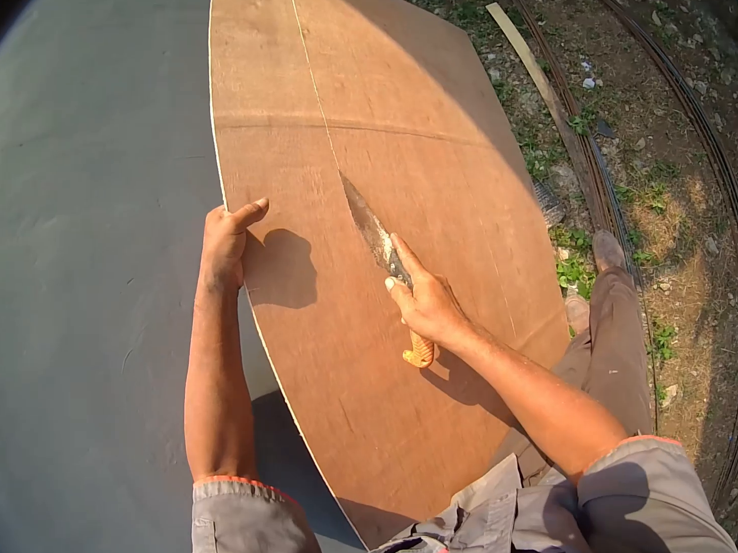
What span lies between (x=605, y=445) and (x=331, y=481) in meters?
0.359

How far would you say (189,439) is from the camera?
0.917 ft

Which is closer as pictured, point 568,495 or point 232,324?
point 568,495

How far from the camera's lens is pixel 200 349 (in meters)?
0.312

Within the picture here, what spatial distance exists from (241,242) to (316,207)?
0.462 ft

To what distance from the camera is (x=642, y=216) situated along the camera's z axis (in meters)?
0.763

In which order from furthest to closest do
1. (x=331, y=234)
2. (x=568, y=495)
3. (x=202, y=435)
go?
(x=331, y=234) → (x=202, y=435) → (x=568, y=495)

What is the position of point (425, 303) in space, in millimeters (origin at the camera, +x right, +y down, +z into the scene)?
(69, 33, 381)

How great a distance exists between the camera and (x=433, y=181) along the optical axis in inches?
25.15

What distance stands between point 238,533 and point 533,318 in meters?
0.870

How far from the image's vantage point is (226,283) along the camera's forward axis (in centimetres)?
34.3

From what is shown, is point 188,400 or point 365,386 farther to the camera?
point 365,386

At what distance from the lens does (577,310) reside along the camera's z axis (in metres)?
0.950

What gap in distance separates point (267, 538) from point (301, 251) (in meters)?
0.356

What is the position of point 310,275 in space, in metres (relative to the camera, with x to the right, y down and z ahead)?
(-0.081, -0.002, 0.427)

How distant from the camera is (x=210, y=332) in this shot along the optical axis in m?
0.319

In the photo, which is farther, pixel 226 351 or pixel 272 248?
pixel 272 248

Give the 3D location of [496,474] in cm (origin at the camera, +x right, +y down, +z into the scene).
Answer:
(24.3, 38.9, 48.8)

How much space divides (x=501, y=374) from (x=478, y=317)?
1.067 ft

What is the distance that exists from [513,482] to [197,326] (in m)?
0.532

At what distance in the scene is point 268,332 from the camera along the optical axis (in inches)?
14.74

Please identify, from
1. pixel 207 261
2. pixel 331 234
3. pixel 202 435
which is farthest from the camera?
pixel 331 234

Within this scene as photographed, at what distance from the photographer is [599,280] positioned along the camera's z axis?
2.696 ft
